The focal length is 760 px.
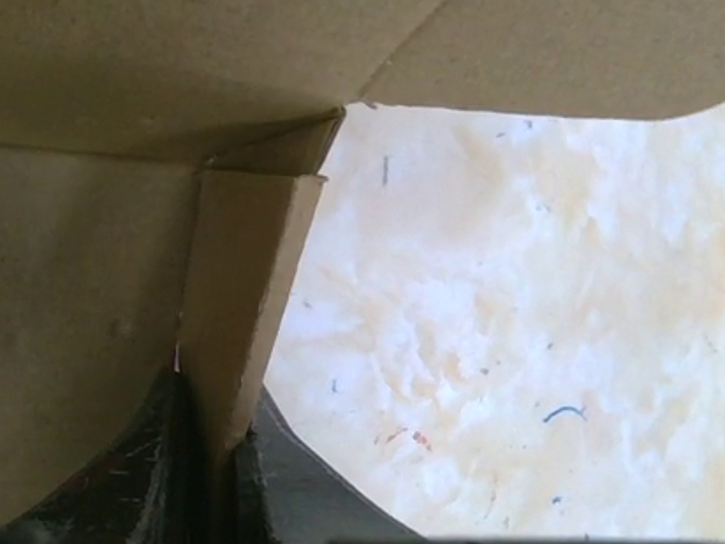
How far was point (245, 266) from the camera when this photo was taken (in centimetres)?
11.7

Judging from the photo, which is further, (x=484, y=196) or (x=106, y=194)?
(x=484, y=196)

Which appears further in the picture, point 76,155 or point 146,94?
point 76,155

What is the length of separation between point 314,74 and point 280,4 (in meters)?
0.02

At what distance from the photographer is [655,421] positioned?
11.11 inches

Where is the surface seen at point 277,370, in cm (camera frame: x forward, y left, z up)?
(17.5, 2.0, -2.3)

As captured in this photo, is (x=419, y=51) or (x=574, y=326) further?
(x=574, y=326)

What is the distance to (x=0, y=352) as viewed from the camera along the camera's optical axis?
0.13m

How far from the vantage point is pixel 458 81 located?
0.343ft

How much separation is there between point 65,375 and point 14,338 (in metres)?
0.01

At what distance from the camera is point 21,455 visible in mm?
136

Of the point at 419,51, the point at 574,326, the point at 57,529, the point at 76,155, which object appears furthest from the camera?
the point at 574,326

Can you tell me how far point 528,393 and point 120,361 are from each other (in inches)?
5.26

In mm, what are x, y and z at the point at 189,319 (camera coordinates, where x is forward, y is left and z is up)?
(141, 33, -9)

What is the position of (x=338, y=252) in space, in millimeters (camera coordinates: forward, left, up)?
(185, 6, 5)

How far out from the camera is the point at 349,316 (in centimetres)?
18.9

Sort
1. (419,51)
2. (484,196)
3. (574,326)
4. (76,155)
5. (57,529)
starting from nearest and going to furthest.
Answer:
(57,529)
(419,51)
(76,155)
(484,196)
(574,326)

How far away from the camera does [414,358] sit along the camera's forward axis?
204 millimetres

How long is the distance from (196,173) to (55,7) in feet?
0.22

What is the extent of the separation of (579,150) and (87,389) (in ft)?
0.55

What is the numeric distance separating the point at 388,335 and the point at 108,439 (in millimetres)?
79

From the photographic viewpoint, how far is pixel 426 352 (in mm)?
207

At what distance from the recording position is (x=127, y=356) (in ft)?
0.47
